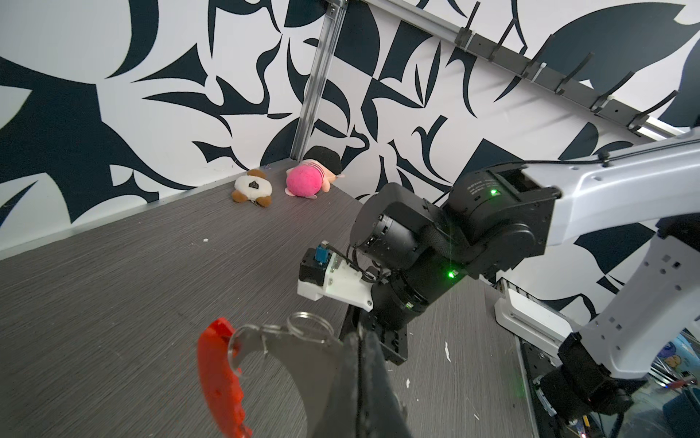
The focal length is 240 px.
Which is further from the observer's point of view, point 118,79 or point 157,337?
point 118,79

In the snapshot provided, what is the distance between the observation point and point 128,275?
0.33 m

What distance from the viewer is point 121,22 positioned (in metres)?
0.31

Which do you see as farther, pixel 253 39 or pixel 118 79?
pixel 253 39

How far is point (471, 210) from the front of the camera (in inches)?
8.26

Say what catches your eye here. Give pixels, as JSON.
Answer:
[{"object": "red bar", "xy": [218, 376]}]

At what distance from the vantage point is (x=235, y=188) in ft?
1.74

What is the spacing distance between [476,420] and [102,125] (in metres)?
0.68

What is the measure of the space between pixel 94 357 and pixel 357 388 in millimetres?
346

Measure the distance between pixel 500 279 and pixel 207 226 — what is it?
2.506ft

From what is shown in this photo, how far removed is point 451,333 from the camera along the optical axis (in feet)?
1.57

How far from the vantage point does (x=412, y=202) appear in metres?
0.23

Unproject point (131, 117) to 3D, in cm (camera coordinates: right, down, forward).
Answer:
(-34.7, -13.1, 37.0)

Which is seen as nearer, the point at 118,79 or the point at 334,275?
the point at 334,275

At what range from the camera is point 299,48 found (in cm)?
61.7

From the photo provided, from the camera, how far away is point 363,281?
0.29 m

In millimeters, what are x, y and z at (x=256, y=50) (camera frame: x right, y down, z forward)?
(-214, -309, 508)

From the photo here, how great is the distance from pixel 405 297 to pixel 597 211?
0.18 metres
